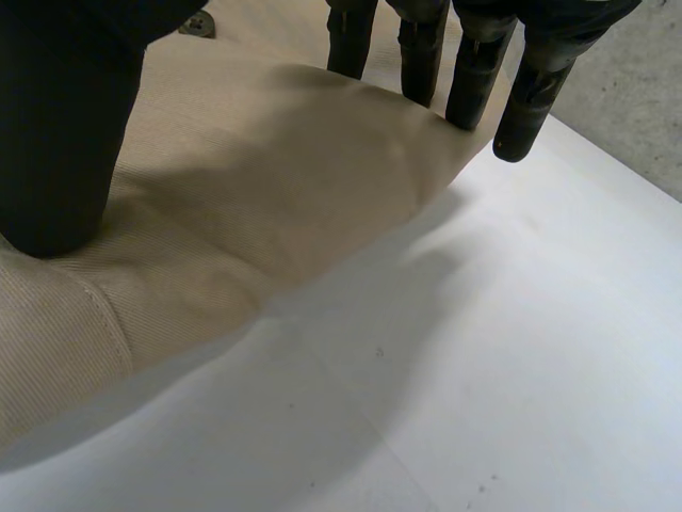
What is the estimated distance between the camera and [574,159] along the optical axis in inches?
17.41

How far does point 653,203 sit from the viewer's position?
448mm

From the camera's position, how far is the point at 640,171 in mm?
508

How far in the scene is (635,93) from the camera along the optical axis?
493 millimetres

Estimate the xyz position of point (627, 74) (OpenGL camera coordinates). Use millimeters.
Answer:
(344, 212, -494)

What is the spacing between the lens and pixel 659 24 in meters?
0.46

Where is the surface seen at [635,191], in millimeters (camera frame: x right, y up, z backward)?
(322, 66, -449)

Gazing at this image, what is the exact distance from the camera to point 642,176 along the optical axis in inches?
20.02

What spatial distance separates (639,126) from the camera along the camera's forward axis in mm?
498

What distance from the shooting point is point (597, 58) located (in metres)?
0.51

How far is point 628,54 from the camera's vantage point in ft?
1.60

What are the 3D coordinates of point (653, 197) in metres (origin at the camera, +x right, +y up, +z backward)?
(0.349, 0.060, -0.458)
